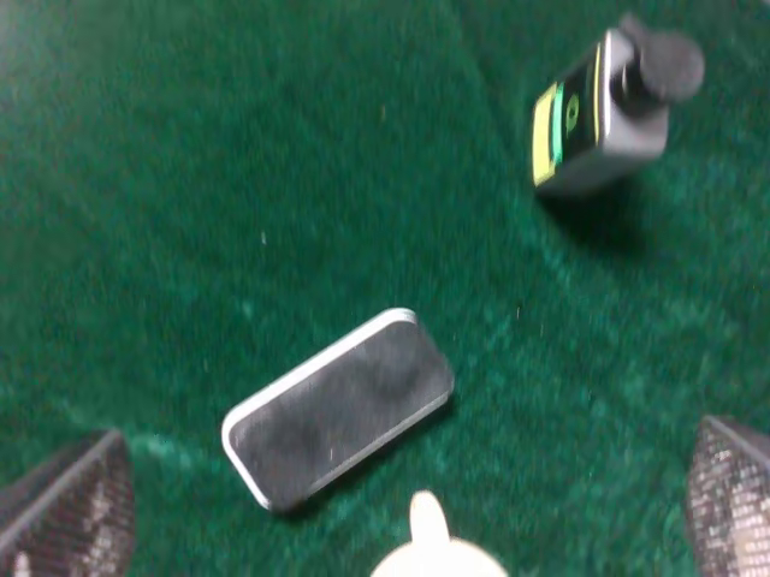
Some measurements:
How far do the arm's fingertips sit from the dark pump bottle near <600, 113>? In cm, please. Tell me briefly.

30.0 cm in a straight line.

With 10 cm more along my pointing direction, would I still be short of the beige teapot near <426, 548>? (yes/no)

Yes

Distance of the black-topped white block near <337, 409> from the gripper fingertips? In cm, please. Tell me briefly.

I'd put it at 28.0 cm.

